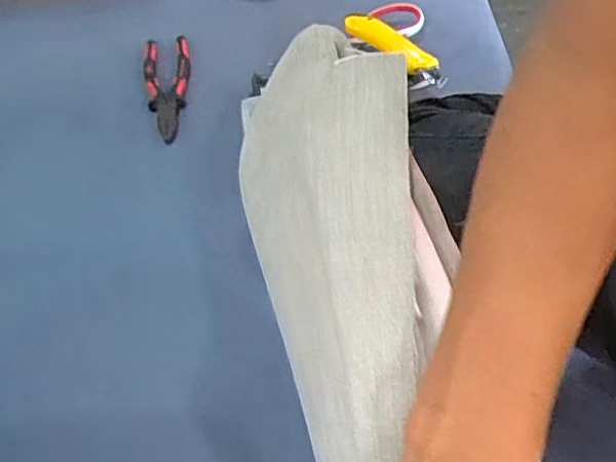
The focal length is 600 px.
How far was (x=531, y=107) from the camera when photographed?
10.16 inches

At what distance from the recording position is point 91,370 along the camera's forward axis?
0.526 metres

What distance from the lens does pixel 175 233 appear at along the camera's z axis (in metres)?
0.597

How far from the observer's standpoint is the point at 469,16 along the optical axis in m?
0.750

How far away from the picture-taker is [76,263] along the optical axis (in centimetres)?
60.1

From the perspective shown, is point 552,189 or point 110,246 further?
point 110,246

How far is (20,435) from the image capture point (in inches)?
19.29

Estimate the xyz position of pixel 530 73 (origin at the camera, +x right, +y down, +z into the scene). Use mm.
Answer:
(96, -68, 261)

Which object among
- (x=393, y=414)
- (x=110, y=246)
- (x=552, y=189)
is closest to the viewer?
(x=552, y=189)

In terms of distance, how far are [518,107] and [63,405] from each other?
0.434m

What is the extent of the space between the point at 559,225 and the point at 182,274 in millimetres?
400

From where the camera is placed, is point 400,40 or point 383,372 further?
point 400,40

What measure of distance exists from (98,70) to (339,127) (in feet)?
1.718

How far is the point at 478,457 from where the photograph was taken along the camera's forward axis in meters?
0.240

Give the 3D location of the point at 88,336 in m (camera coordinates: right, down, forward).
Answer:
(-0.198, 0.095, 0.546)

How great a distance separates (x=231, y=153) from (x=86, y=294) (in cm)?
20.7

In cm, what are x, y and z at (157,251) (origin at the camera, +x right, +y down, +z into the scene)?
(-14.7, 2.0, 58.9)

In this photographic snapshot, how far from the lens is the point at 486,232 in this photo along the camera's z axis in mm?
262

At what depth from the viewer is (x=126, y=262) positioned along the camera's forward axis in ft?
1.921

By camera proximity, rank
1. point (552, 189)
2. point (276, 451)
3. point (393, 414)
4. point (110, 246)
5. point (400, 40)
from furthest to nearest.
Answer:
point (400, 40) → point (110, 246) → point (276, 451) → point (393, 414) → point (552, 189)

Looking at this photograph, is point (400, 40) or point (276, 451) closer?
point (276, 451)

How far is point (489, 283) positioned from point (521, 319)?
1.9cm

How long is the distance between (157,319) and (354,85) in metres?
0.308
